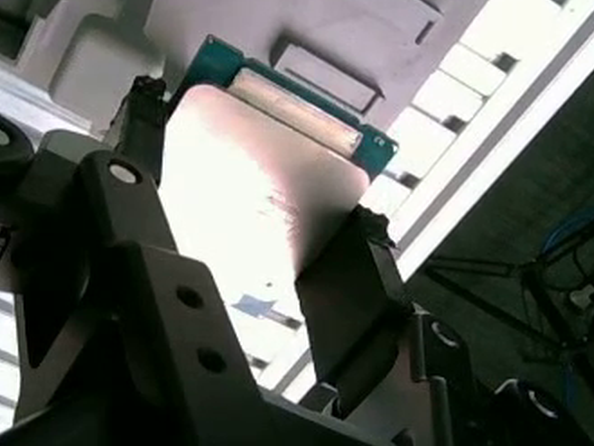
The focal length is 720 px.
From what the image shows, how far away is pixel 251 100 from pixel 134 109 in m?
0.022

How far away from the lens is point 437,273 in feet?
4.602

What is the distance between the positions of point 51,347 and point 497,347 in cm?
158.9

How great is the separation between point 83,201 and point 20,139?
0.047 ft

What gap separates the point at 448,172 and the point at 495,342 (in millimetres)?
1246

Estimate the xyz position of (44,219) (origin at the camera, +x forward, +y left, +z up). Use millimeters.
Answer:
(100, 36, 1)

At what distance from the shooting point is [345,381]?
13.2 centimetres

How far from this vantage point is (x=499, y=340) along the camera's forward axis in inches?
62.41

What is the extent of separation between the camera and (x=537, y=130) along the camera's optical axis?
0.408 m

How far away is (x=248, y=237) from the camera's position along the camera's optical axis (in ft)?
0.492

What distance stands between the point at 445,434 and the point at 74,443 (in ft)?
0.152

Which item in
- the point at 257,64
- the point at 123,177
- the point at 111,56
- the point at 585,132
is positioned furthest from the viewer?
the point at 585,132

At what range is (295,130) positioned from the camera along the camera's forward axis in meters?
0.138

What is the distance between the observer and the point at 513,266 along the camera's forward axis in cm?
138.0

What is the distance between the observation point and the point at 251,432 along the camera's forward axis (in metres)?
0.072

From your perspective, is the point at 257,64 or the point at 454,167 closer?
the point at 257,64

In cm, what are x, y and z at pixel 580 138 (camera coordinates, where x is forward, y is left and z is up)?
(136.9, -50.4, 15.2)

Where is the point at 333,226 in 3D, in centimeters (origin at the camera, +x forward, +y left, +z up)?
(15.1, -0.7, -0.1)

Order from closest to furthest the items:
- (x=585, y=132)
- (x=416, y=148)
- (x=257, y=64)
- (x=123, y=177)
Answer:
(x=123, y=177) → (x=257, y=64) → (x=416, y=148) → (x=585, y=132)

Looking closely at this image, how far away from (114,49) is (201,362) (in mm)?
156

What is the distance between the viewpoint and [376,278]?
13.6cm

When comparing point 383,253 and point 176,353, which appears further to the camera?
point 383,253

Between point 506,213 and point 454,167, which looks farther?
point 506,213
